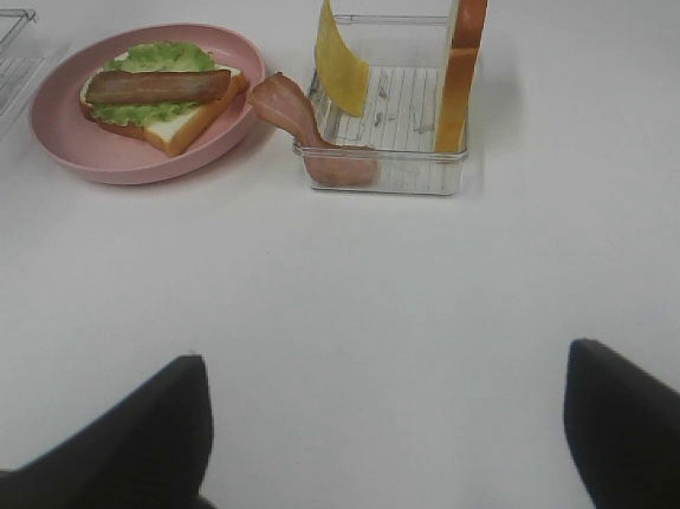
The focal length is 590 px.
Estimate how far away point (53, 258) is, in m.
0.444
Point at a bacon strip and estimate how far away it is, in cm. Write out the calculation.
Location: (116, 87)
Endpoints: (87, 87), (227, 86)
Apparent span = sqrt((227 - 87)^2 + (87 - 86)^2) = 140 px
True span ≈ 12.6 cm
Depth = focal length * true span / apparent span = 590 * 12.6 / 140 = 53.1 cm
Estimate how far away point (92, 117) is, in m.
0.514
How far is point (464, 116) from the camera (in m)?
0.449
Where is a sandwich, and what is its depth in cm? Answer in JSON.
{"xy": [159, 93], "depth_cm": 51.7}
